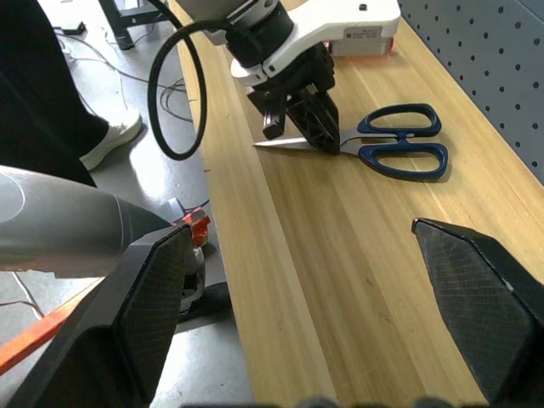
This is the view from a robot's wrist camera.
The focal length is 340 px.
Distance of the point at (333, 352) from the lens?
The point at (333, 352) sits about 23.1 cm away.
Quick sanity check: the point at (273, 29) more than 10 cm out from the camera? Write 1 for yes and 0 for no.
1
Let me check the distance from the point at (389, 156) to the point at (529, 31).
Somewhere around 13.9 cm.
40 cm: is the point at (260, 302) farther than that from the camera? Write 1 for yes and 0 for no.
0
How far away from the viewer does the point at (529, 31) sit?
Roughly 26.1 cm.
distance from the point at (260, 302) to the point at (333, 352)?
About 6.2 cm, straight-line.
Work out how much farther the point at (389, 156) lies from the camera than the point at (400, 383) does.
The gap is 8.9 cm.
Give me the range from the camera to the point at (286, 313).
Estimated at 24.6 cm.
